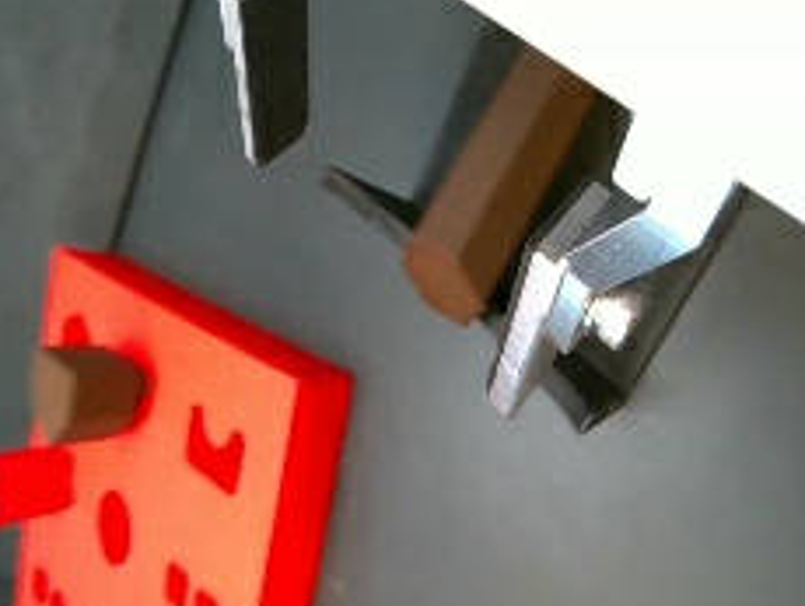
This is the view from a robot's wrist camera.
Query: To be centred horizontally in the shot, must the stubby dark brown block @ x=75, y=394 move to the right or to the left?
Options: left | right
Result: right
Query: Say right or left: which way should the red board @ x=180, y=565 move to be centred horizontally in this photo?
Options: right | left
Result: right
Query: Which direction on screen, down or up, brings the stubby dark brown block @ x=75, y=394 to the red board @ x=180, y=565?
Options: up | down
Result: down
